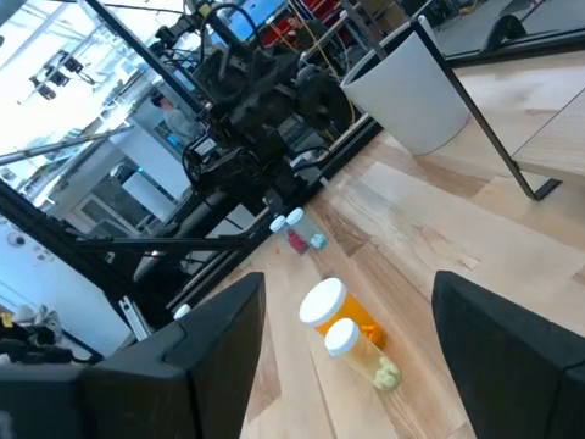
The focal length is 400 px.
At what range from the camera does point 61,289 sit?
3.749 m

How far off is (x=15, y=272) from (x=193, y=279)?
141.29 inches

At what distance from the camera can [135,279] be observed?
0.792m

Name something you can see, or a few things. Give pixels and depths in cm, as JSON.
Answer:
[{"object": "orange bottle", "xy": [328, 304], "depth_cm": 30.0}]

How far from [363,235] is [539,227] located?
0.718 ft

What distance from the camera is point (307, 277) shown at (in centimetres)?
51.5

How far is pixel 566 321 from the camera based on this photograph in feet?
0.741

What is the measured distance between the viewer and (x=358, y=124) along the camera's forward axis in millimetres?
761

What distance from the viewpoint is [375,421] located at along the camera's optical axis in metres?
0.275

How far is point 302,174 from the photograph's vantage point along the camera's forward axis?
76.9cm

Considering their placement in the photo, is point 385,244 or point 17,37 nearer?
point 385,244

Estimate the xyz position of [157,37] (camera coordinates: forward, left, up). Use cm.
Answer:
(124.0, 41.4, 56.3)

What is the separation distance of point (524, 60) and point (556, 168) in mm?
340

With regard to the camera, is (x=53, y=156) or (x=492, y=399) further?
(x=53, y=156)

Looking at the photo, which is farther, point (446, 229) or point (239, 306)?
point (446, 229)

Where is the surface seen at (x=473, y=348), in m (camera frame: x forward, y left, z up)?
(0.082, -0.039, -0.027)

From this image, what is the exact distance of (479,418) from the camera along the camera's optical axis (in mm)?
80

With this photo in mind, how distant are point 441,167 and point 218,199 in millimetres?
753
